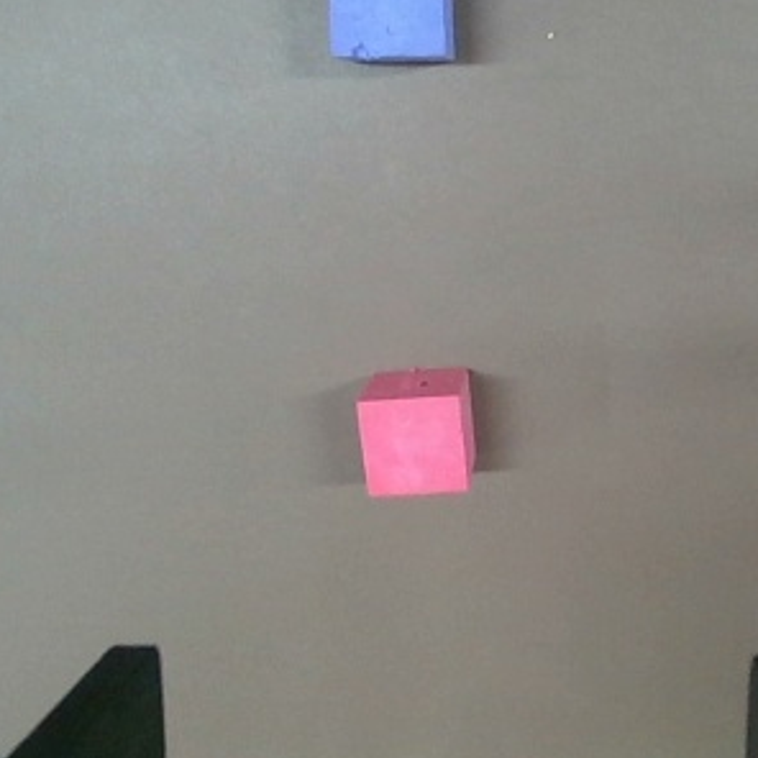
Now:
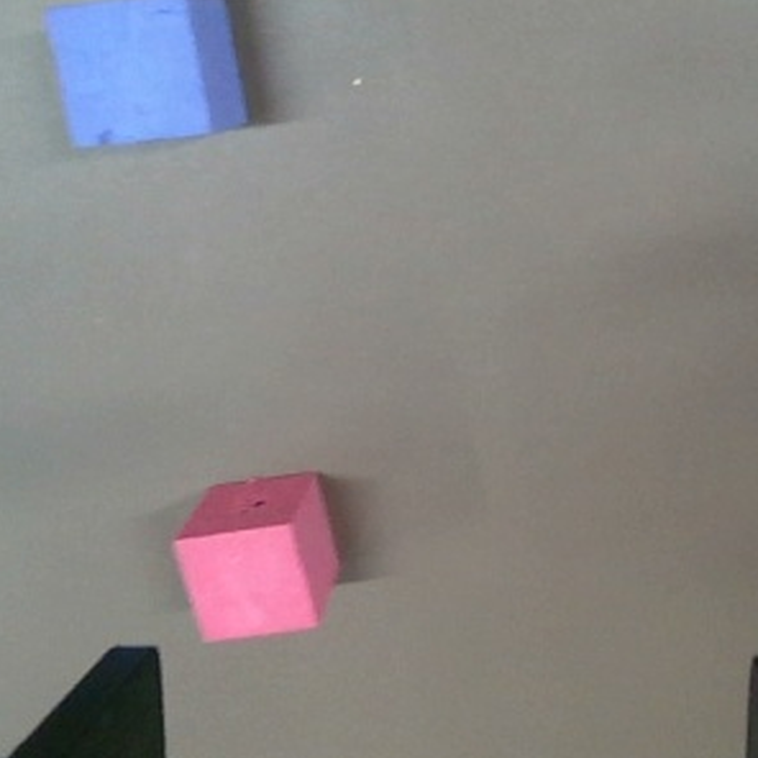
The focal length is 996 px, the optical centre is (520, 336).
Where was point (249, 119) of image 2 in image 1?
[457, 58]
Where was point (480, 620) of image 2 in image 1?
[591, 516]
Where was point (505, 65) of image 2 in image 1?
[673, 33]
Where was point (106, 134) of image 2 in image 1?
[358, 48]
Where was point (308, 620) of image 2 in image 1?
[460, 484]
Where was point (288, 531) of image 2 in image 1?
[455, 401]
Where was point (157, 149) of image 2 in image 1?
[376, 76]
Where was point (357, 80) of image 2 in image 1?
[550, 34]
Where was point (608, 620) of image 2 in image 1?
[702, 526]
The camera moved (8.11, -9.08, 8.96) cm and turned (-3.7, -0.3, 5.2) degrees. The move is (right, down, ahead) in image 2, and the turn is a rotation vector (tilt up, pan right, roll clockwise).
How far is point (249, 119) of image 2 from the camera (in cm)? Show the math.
Match in image 1: (457, 58)
Lens distortion: small
Corrected for the turn = (457, 58) rotated by (3.7, 0.3, -5.2) degrees = (433, -6)
Disparity in x = 433 - 249 = 184 px
Pixels from centre = 433 - 520 = -87 px
Depth = (focal length * move right - pixels from centre * move ahead) / disparity = (996 * 8.11 - (-87) * 8.96) / 184 = (8077.56 - (-779.52)) / 184 = 8857.08 / 184 = 48.1 cm
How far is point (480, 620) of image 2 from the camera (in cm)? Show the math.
Match in image 1: (591, 516)
Lens distortion: small
Corrected for the turn = (591, 516) rotated by (3.7, 0.3, -5.2) degrees = (609, 443)
Disparity in y = 443 - 620 = -177 px
Pixels from centre = 443 - 336 = 107 px
Depth = (focal length * move down - pixels from centre * move ahead) / disparity = (996 * (-9.08) - 107 * 8.96) / (-177) = (-9043.68 - 958.72) / (-177) = -10002.4 / (-177) = 56.5 cm
